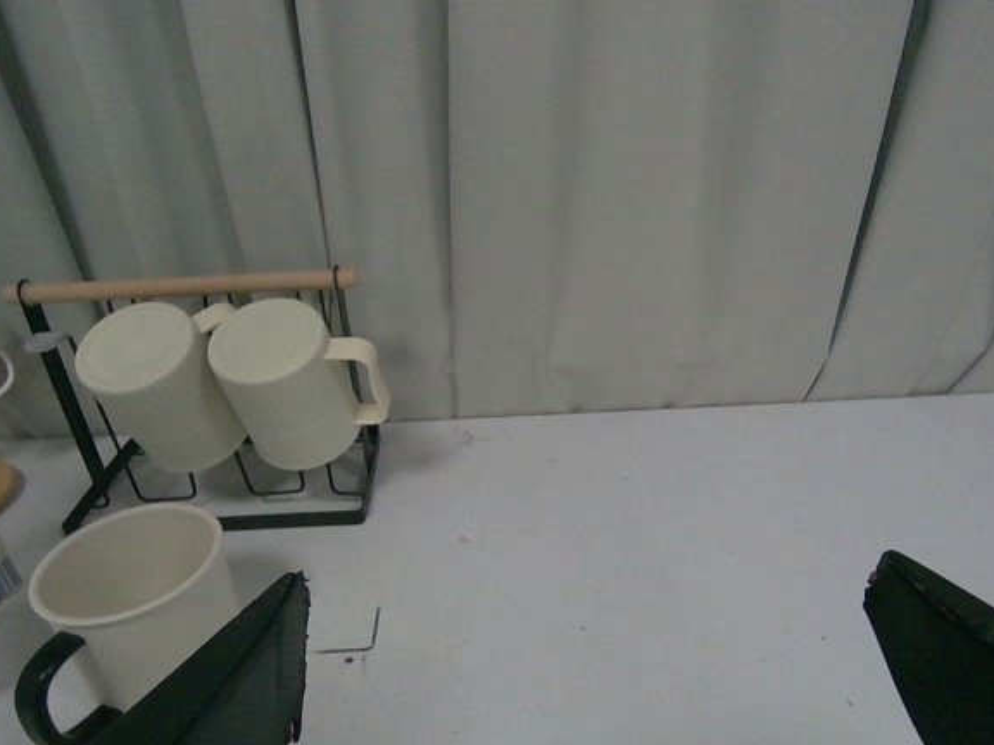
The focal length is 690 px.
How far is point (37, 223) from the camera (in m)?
0.51
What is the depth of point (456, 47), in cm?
44.1
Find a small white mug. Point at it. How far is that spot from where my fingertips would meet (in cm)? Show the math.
Where the fingertips would meet: pixel (558, 576), depth ≈ 10.0 cm
Small white mug: pixel (142, 361), depth ≈ 41.5 cm
Ahead = object depth − fingertip depth = 41.5 − 10.0 = 31.5 cm
Right of the fingertips ≈ -22.8 cm
Down from the fingertips ≈ -6.0 cm
Straight-line distance = √(ahead² + right² + down²) = √(31.5² + (-22.8)² + (-6.0)²) = 39.3 cm
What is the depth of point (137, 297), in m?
0.47
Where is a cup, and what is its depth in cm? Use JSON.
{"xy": [133, 590], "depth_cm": 40.9}
